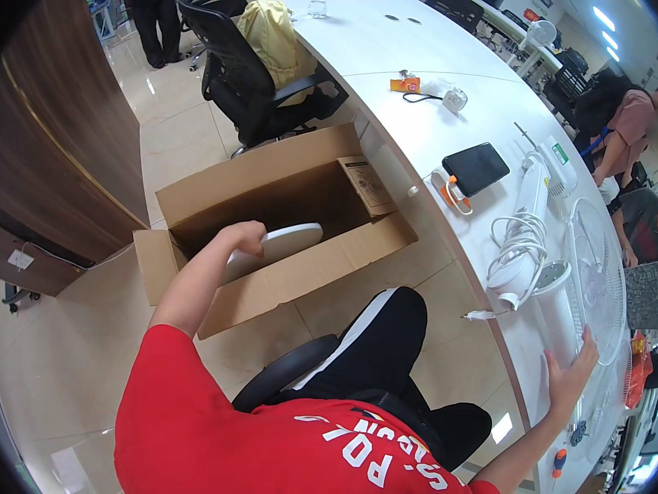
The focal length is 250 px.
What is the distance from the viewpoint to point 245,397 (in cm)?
43.3

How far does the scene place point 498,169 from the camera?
38.7 centimetres

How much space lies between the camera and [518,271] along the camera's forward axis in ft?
0.943

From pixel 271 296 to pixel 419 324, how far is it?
37.8cm

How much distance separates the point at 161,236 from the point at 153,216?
2.442ft

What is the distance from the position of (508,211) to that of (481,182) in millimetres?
127

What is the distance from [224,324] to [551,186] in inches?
32.60

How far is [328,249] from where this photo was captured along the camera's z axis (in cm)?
61.6

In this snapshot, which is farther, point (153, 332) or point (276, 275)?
point (276, 275)

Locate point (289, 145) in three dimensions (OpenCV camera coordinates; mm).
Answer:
(-107, -271, 633)

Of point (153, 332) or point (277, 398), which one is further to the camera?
point (277, 398)

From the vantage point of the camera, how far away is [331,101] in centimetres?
85.5

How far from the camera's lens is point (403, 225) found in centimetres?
65.2

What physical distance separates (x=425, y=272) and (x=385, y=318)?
0.695 m

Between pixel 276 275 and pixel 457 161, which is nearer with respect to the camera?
pixel 457 161

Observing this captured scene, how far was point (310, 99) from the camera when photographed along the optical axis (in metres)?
0.842

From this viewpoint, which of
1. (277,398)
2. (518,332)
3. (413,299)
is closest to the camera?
(518,332)

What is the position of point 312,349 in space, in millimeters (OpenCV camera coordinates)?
(-37, 217, 506)

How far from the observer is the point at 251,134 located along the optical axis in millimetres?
763

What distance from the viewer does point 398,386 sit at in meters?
0.531

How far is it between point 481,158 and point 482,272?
20.9 cm

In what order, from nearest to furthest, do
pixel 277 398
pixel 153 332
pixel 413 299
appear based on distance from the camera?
pixel 153 332 → pixel 277 398 → pixel 413 299

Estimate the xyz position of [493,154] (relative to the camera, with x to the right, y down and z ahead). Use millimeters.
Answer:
(325, -185, 400)
